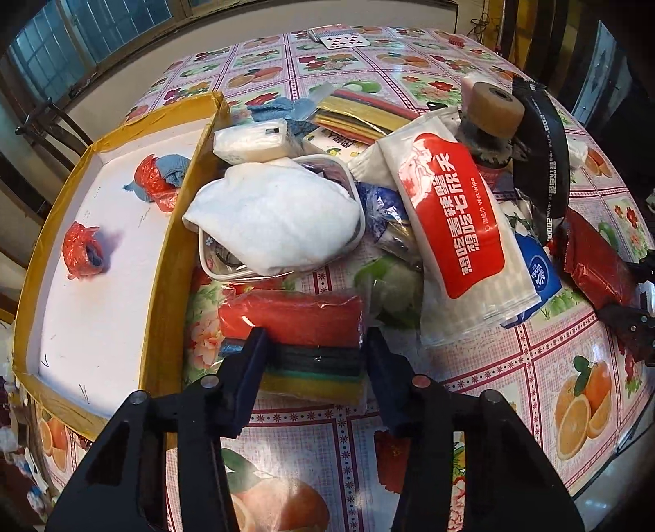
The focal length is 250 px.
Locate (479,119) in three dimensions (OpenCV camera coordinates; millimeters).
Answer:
(90, -82, 98)

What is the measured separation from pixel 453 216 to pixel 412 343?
0.07 metres

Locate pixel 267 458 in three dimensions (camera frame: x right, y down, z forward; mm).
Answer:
(-26, 104, 107)

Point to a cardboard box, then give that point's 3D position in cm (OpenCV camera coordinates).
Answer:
(163,286), at (-8.2, 1.0, 12.0)

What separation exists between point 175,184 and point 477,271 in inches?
8.81

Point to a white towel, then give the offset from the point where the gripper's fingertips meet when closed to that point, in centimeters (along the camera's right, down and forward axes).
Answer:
(274,216), offset (-1.9, -5.9, -1.4)

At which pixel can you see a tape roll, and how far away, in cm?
(491, 107), 8.6 cm

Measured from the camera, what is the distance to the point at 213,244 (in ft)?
0.46

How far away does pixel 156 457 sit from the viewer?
0.05 metres

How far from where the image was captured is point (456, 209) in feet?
0.34

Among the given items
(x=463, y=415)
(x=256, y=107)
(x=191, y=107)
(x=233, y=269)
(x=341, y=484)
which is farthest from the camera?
(x=191, y=107)

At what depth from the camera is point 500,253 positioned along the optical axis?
4.04 inches

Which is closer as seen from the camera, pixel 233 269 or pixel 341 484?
pixel 341 484

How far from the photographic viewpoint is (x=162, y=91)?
1.066 ft

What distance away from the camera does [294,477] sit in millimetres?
101

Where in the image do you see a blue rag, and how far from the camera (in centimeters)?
[174,170], 17.3 centimeters

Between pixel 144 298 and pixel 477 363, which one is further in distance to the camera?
pixel 144 298

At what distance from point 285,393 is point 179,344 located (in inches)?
2.88

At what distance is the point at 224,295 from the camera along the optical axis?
0.506ft

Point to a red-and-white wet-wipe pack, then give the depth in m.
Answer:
(455, 221), 0.103 m

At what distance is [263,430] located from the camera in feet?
0.38

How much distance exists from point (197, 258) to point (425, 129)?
161 mm
